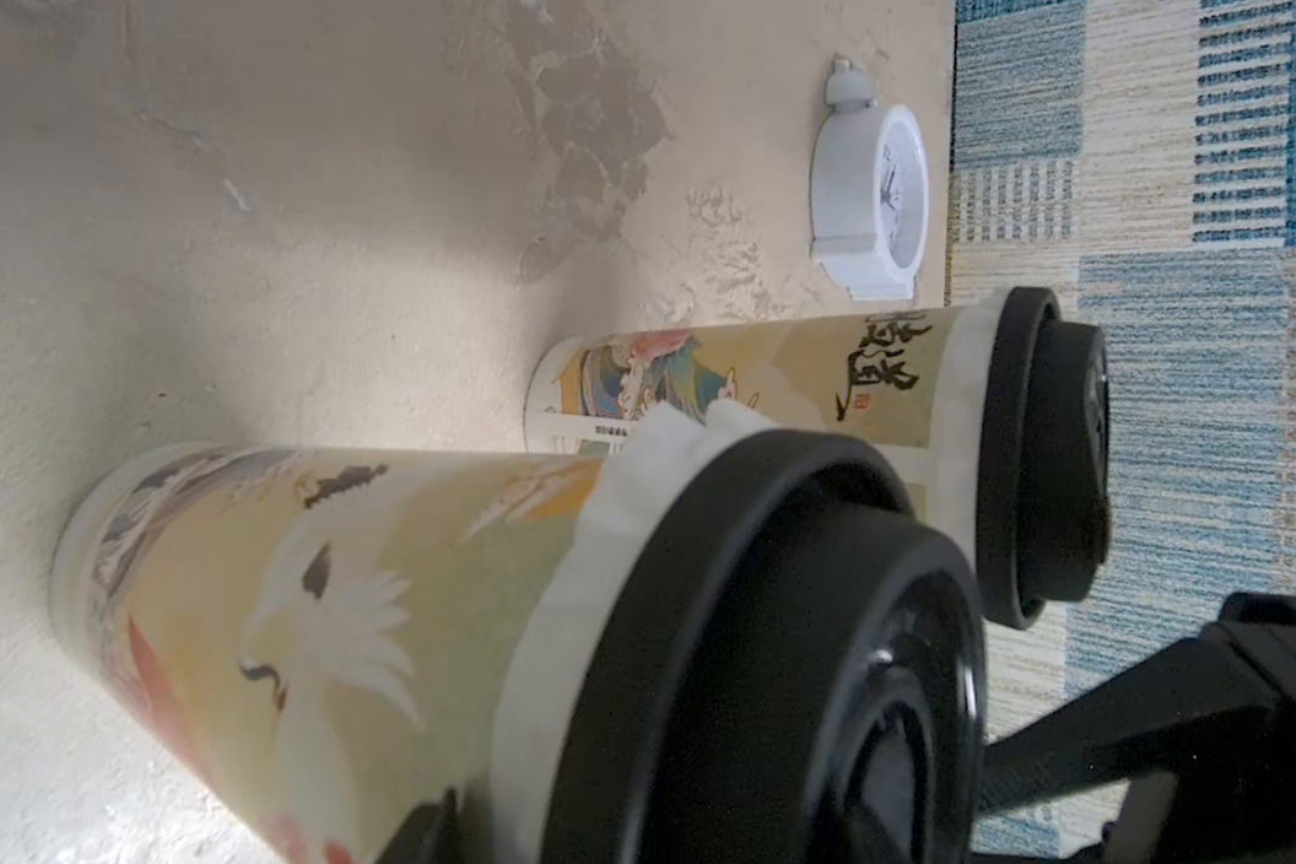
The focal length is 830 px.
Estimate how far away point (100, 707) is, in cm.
18.4
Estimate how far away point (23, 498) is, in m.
0.171
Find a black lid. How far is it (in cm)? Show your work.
Position in the image: (1041, 517)
Edges: (979, 457), (1107, 457)
Apparent size = 1107 − 979 = 128 px
Physical size ≈ 3.1 cm
Distance = focal length × physical size ÷ apparent size = 830 × 3.1 ÷ 128 = 20.1 cm
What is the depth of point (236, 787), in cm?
12.3
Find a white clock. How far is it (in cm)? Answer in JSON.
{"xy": [869, 179], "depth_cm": 46.8}
